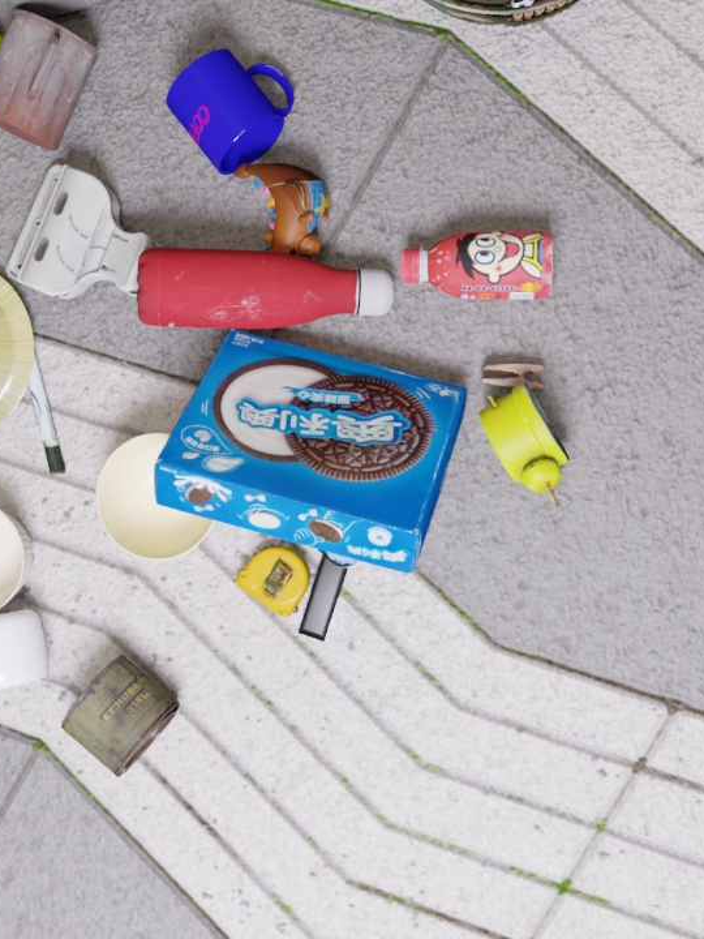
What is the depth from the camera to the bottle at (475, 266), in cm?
110.2
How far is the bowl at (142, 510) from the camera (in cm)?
114.2
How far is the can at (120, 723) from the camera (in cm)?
113.8
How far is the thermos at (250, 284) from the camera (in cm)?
112.2
